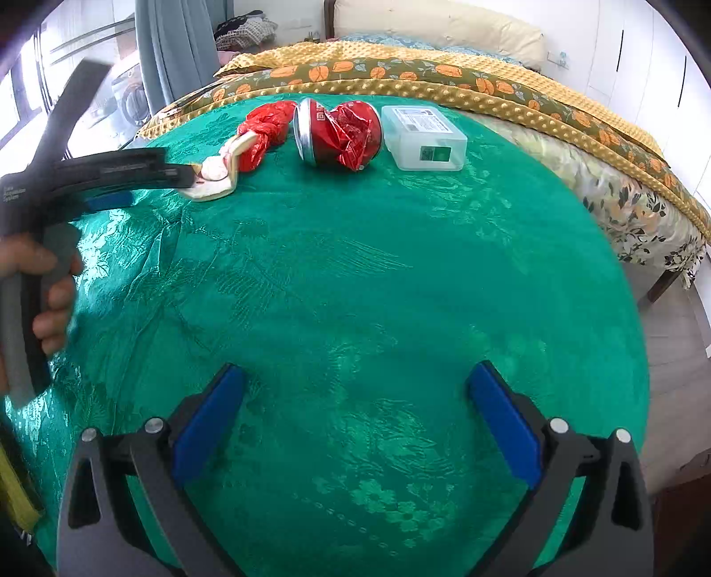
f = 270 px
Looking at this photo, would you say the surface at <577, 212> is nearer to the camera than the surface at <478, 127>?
yes

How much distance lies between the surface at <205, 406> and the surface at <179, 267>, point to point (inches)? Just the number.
4.2

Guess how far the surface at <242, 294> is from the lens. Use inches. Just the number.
5.2

